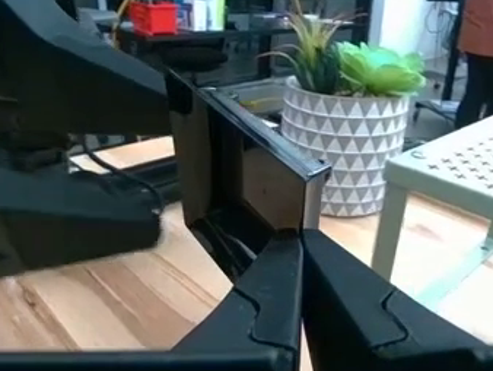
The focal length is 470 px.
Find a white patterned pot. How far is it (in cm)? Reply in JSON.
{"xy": [346, 129], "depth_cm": 44.9}
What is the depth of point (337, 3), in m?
4.442
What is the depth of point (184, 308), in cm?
34.7
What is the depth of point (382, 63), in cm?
44.9
